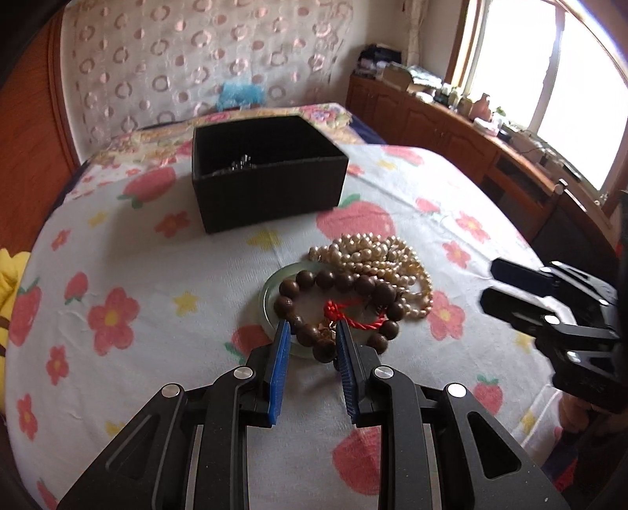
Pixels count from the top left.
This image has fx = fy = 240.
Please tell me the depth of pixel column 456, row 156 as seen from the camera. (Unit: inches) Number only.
43.5

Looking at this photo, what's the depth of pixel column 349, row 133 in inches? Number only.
41.7

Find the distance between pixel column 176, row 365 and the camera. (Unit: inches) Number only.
4.9

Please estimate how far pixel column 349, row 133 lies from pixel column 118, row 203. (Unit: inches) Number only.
43.7

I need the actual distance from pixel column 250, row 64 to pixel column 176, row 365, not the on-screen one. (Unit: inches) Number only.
82.8

